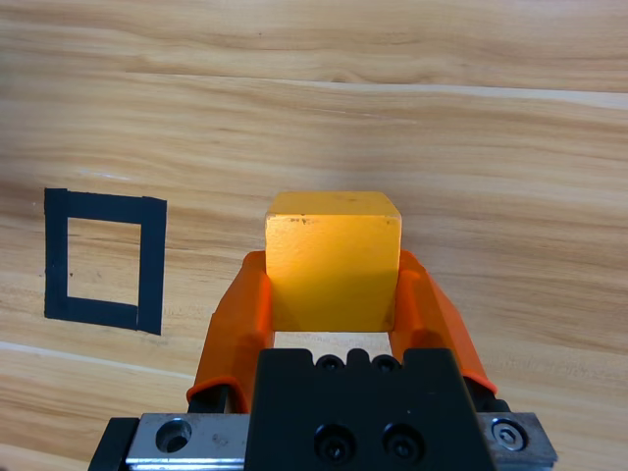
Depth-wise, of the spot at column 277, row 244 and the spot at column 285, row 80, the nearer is the spot at column 277, row 244.
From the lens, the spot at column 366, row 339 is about 26 centimeters away.
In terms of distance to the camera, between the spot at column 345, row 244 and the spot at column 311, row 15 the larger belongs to the spot at column 311, row 15.
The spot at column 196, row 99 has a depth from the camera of 26 centimeters.
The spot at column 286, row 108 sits 26 centimeters from the camera.
